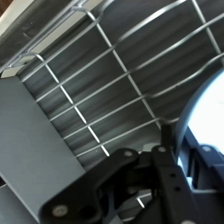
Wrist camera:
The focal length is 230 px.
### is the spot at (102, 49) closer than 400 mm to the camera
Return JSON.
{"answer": true}

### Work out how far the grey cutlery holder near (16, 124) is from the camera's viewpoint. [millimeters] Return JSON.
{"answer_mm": 263}

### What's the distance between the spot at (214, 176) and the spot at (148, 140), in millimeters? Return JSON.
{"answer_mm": 179}

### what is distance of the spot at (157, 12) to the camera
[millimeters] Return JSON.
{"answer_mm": 216}

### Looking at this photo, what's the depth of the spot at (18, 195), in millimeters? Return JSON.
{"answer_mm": 225}

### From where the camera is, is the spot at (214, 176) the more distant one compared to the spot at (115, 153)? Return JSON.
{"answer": false}

